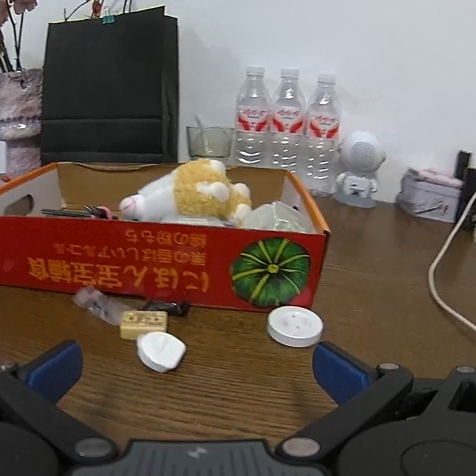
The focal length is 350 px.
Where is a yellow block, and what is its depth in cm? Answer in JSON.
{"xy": [144, 325], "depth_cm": 23.8}
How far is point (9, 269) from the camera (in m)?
0.29
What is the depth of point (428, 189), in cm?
52.6
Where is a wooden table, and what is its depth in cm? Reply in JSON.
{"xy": [364, 344], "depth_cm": 24.1}
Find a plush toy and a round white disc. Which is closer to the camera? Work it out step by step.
Plush toy: at (192, 196), depth ≈ 32.9 cm
Round white disc: at (295, 326), depth ≈ 24.5 cm
Depths: 24.5 < 32.9
Answer: round white disc
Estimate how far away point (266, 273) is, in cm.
25.7
